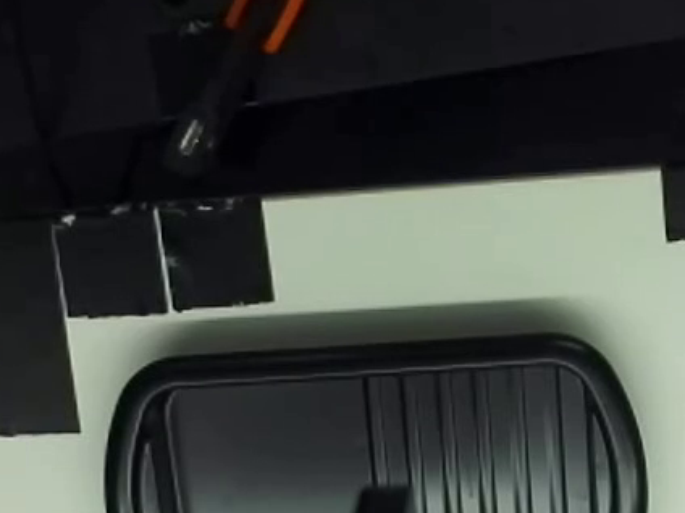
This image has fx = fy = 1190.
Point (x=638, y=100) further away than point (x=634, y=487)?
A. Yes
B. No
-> A. Yes
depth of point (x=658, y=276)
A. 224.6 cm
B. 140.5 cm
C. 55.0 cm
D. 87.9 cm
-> C. 55.0 cm
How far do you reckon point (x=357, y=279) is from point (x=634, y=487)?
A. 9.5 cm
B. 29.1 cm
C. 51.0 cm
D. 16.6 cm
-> D. 16.6 cm
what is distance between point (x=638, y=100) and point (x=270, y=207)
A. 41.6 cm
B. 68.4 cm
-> B. 68.4 cm
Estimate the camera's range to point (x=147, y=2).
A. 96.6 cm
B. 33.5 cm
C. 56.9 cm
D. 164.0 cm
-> C. 56.9 cm
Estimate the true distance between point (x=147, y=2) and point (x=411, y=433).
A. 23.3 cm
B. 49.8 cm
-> A. 23.3 cm
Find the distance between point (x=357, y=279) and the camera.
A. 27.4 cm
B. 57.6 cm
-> B. 57.6 cm
